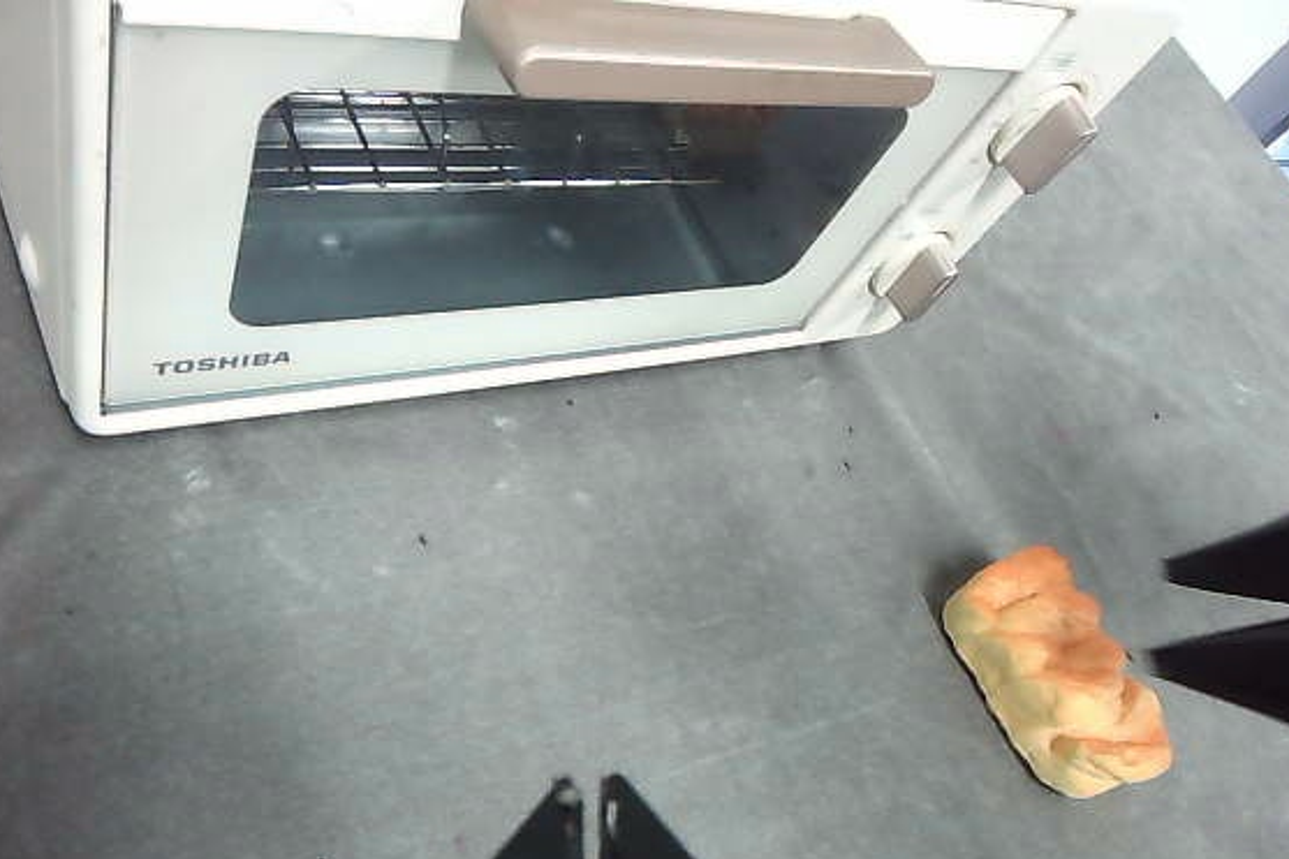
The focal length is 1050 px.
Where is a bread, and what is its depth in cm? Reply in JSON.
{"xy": [1058, 667], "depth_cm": 43.3}
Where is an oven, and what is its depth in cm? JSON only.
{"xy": [531, 211], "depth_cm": 45.9}
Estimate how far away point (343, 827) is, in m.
0.326
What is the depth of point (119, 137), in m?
0.233
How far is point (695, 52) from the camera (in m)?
0.254
